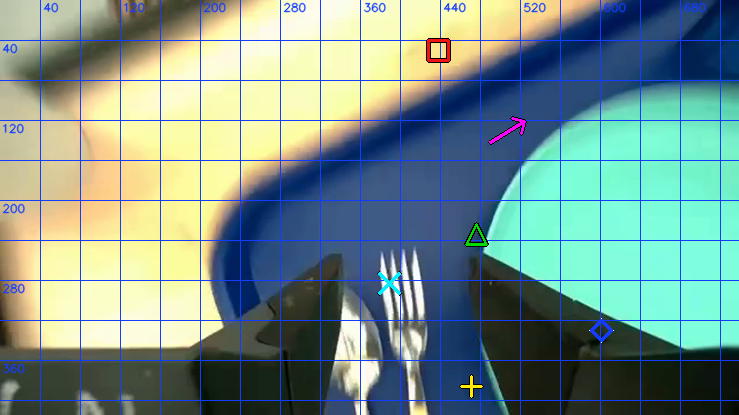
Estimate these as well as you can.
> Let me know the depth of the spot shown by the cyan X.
24.7 cm
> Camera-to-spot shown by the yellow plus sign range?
22.8 cm
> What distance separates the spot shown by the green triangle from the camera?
24.7 cm
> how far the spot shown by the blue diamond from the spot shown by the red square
26.2 cm
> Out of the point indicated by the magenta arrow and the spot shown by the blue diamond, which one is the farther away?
the point indicated by the magenta arrow
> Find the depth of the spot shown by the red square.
28.2 cm
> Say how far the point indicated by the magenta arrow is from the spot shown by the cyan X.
14.6 cm
